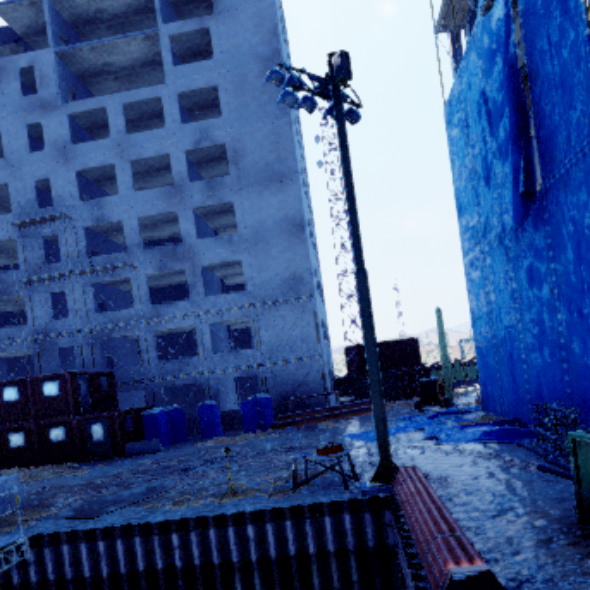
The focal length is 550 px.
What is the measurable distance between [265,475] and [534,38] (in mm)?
15782

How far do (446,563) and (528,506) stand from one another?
5.21 meters

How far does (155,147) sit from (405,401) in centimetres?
2568

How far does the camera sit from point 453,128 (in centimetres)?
2902

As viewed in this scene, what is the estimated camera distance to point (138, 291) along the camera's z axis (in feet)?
128

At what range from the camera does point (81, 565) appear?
44.8 ft

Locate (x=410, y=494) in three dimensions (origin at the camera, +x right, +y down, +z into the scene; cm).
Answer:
(225, 392, 1024)

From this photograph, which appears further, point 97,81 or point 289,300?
point 97,81

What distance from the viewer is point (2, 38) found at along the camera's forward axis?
170 feet

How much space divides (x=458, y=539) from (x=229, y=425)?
103 feet

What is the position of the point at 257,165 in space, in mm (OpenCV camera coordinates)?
(-2584, -8435, 39608)

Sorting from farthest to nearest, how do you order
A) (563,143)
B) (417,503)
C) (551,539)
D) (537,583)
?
(563,143)
(417,503)
(551,539)
(537,583)

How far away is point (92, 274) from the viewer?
39799 mm

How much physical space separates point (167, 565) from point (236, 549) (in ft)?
6.30

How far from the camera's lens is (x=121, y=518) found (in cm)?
1451

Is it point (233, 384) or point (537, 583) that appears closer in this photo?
point (537, 583)

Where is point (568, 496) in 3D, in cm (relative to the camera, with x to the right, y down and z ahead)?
(575, 425, 1100)

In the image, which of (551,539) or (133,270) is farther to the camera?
(133,270)

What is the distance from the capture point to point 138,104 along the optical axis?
4257 cm

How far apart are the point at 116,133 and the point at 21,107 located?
7283mm

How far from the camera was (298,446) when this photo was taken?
25.1 metres

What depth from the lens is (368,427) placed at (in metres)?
28.6

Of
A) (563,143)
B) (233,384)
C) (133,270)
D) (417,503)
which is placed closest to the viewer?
(417,503)
